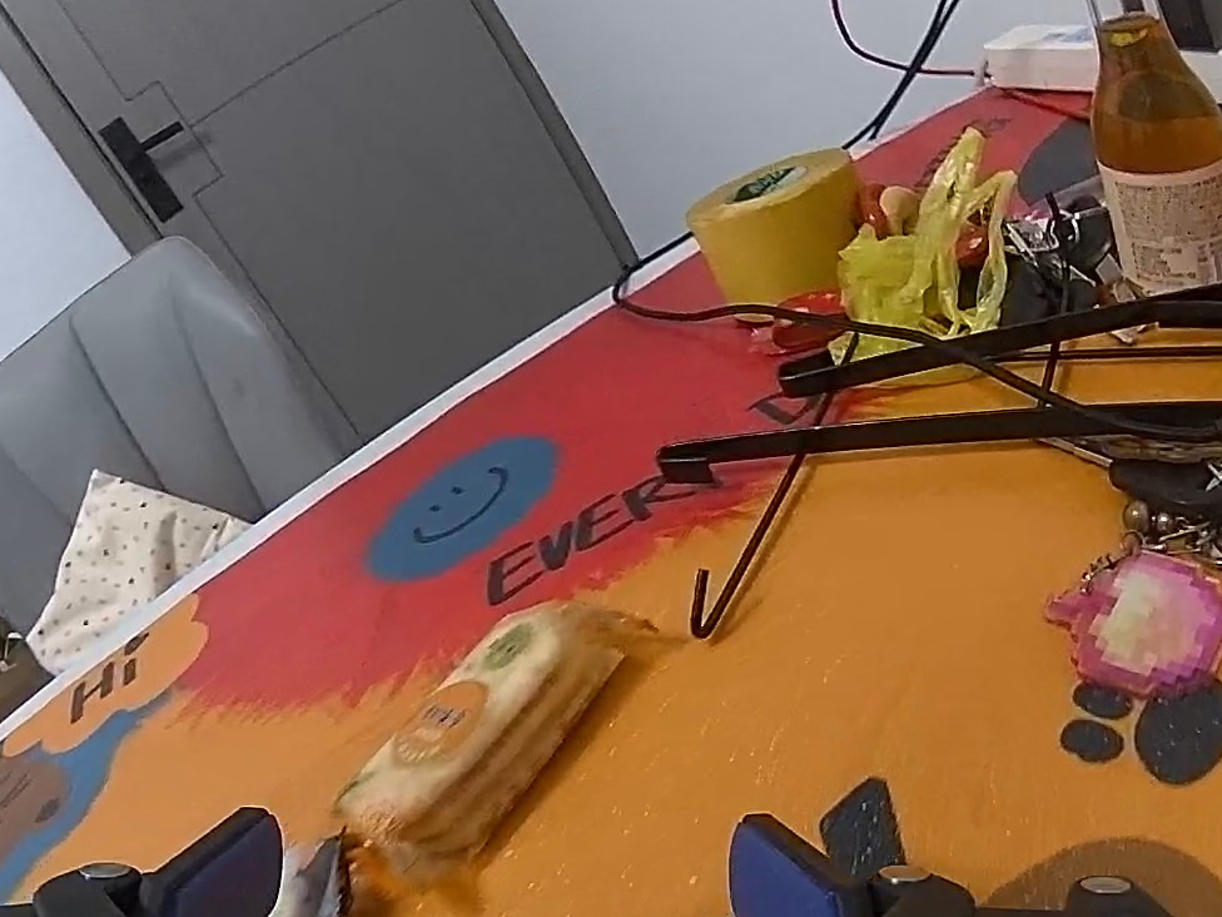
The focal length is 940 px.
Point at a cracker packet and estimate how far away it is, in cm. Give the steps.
Position in the image: (495, 737)
Edge pixels: (375, 856), (611, 608)
Size in the image = √((611 − 375)² + (856 − 608)²) = 342 px
Physical size ≈ 9.4 cm
Distance from the camera = focal length × physical size ÷ size in the image = 940 × 9.4 ÷ 342 = 25.8 cm
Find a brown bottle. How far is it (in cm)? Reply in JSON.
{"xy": [1157, 137], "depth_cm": 21.3}
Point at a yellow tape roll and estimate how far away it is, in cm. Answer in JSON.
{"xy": [778, 216], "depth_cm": 34.9}
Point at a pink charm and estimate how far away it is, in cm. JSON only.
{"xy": [1146, 623], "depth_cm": 17.8}
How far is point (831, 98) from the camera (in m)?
0.906
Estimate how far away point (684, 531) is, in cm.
30.7
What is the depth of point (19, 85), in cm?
147.9
